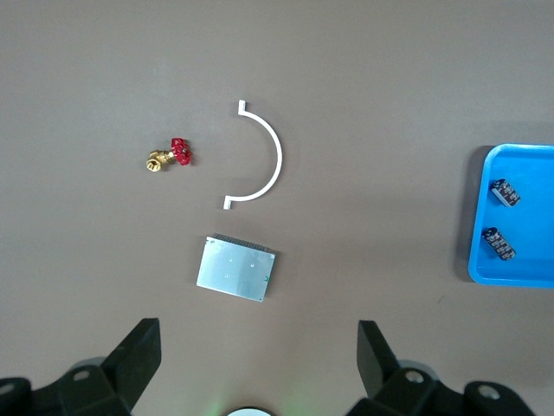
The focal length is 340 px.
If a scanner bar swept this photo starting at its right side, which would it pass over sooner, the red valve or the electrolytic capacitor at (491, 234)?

The electrolytic capacitor.

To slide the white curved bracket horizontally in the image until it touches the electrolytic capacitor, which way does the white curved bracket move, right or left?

Right.

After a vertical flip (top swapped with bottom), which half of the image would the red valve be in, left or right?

Left.

